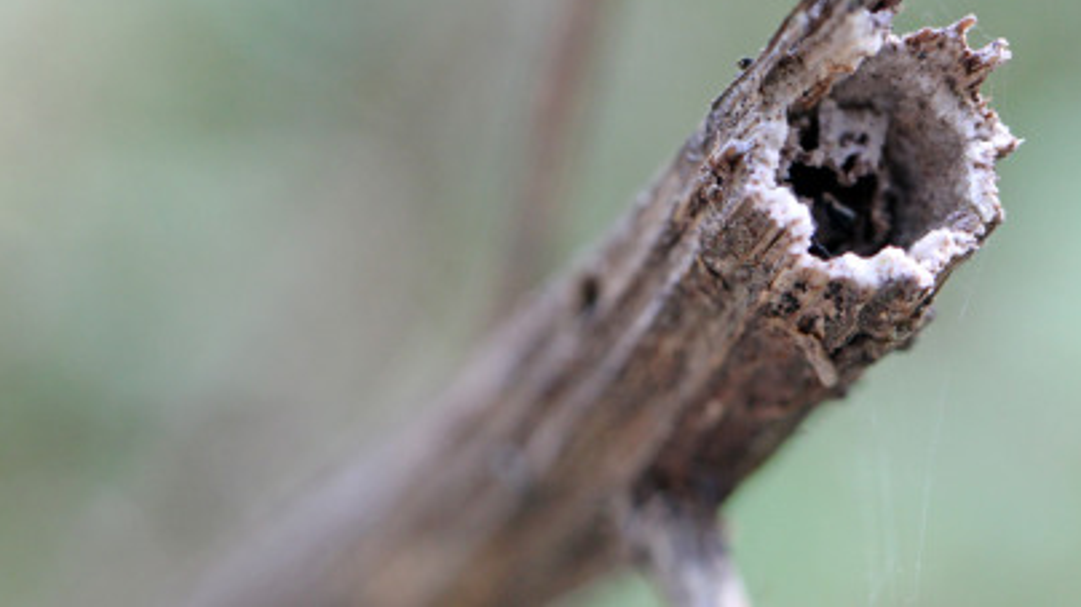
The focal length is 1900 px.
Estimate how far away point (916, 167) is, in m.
0.071
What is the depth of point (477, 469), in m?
0.102
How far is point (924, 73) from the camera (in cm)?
7.0
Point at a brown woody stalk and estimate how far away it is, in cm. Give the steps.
Pixel: (686, 322)
Edge pixels: (196, 602), (967, 25)
Size in pixels = sqrt((967 - 196)^2 + (602 - 25)^2) = 963 px
Real size ≈ 4.0 cm
Depth = focal length * real size / size in pixels = 1900 * 4.0 / 963 = 7.9 cm
